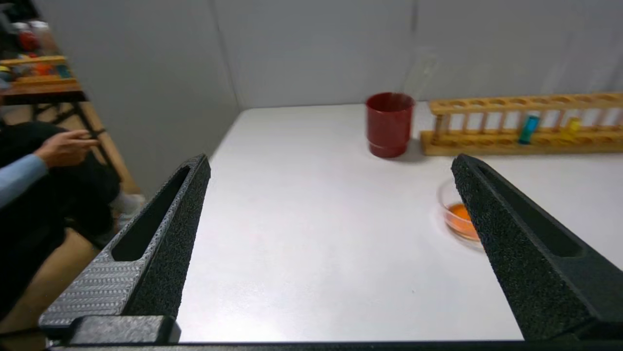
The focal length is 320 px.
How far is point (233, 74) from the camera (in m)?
0.738
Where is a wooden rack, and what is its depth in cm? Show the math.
Position in the image: (597, 138)
Edge pixels: (521, 96), (522, 154)
Size in pixels = √((522 - 521)² + (154 - 96)²) = 58 px
Real size ≈ 9.2 cm
Depth = focal length · real size / size in pixels = 320 · 9.2 / 58 = 50.8 cm
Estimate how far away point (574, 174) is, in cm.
45.3
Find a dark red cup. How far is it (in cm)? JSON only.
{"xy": [396, 129], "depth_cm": 50.2}
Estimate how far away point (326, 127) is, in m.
0.645
